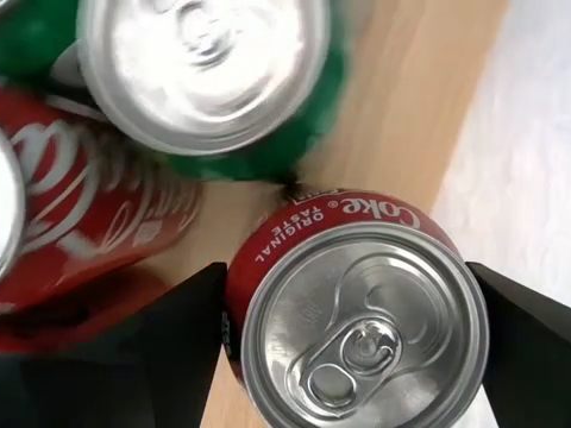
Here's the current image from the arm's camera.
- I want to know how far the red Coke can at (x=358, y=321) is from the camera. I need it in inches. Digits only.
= 3.2
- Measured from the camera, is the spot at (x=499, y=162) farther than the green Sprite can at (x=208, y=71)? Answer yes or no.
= yes
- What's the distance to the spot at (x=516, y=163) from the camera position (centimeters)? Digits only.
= 23.2
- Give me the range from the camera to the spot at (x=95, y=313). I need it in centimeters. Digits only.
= 14.8
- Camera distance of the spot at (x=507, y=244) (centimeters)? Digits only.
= 23.4
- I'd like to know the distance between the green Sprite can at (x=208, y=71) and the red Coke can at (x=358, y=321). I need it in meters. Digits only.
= 0.062
